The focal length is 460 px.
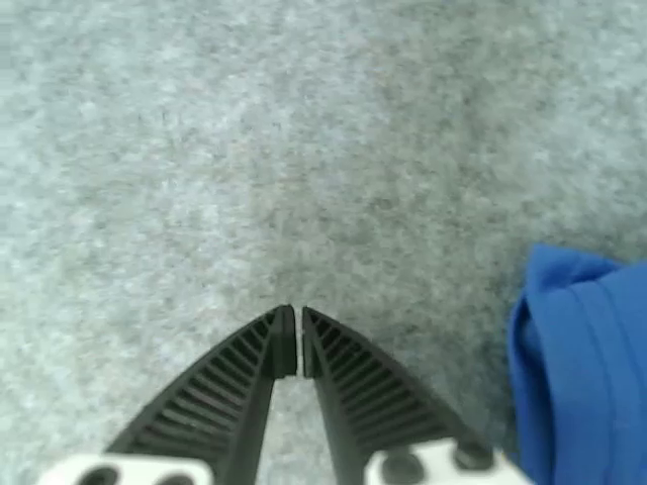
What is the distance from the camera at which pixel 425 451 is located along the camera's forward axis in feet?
0.247

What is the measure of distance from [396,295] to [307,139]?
0.172ft

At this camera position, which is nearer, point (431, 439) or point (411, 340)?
point (431, 439)

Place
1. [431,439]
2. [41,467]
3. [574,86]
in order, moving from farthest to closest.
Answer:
[41,467]
[574,86]
[431,439]

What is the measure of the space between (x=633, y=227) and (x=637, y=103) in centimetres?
3.3

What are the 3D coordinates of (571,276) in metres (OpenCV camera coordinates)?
(0.064, 0.008, 0.117)

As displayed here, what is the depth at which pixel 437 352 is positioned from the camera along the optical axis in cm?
12.6

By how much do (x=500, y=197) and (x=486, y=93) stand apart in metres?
0.029

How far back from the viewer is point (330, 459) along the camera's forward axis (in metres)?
0.130

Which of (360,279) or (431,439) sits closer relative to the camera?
(431,439)

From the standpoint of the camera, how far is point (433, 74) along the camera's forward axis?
0.426ft

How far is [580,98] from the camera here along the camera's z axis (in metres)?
0.123

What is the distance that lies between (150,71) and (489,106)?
10.4cm

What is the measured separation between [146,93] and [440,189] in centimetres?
9.6

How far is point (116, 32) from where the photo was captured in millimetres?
147

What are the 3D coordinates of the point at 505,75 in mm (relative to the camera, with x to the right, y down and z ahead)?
(51, -46, 126)

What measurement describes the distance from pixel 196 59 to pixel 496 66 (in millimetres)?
89

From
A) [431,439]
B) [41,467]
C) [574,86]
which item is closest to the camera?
[431,439]

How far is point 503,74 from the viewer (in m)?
0.127

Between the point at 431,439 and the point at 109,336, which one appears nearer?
the point at 431,439

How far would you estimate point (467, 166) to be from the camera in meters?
0.127

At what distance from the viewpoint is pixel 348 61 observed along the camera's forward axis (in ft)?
0.440

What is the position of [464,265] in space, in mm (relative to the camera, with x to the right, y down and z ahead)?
(39, 6, 126)
